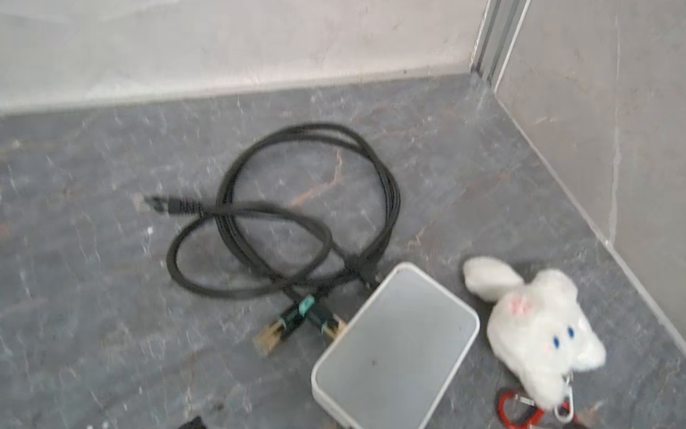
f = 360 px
**Question:** What's the z-distance of the spot at (52, 263) from the camera?
**Answer:** approx. 290 millimeters

**Question:** So how far is the spot at (2, 138) from the spot at (603, 112)?
**Answer:** approx. 575 millimeters

**Question:** Okay, the spot at (471, 5) versus the spot at (603, 112): which one's closer to the camera?
**Answer:** the spot at (603, 112)

**Question:** How far is the spot at (87, 305) from the spot at (52, 263)?
**Answer:** approx. 48 millimeters

**Question:** Say the depth of the spot at (510, 289).
**Answer:** approx. 242 millimeters

**Question:** From where this photo was taken, how far away is the spot at (2, 138)?
**Answer:** approx. 370 millimeters

**Question:** the depth at the spot at (87, 305)?
**Answer:** approx. 270 millimeters

**Question:** Find the depth of the spot at (622, 18).
**Answer:** approx. 319 millimeters

